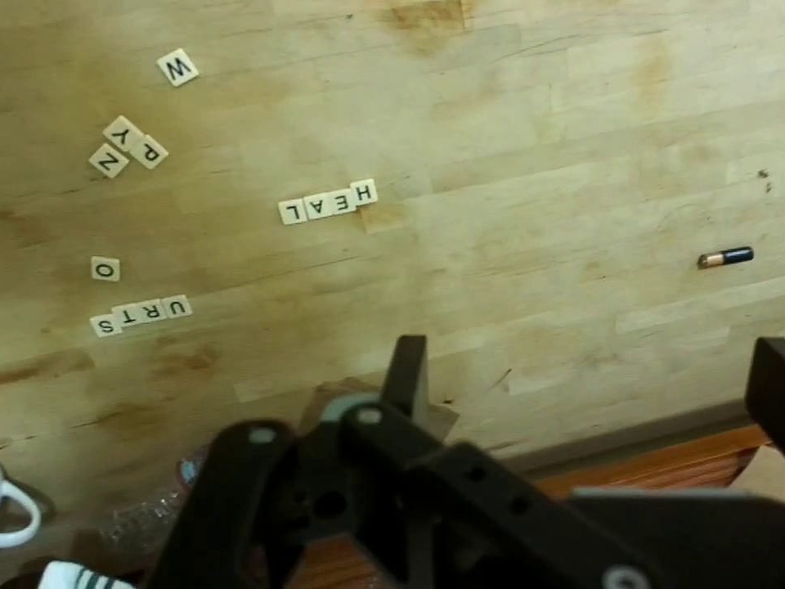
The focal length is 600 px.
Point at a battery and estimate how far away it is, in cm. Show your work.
Position in the image: (726, 258)
Endpoints: (696, 263), (754, 252)
Apparent size = √((754 - 696)² + (263 - 252)²) = 59 px
True size ≈ 5.6 cm
Depth = focal length · true size / apparent size = 600 · 5.6 / 59 = 56.9 cm
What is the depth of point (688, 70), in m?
0.48
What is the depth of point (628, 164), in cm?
50.9
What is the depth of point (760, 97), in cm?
50.3
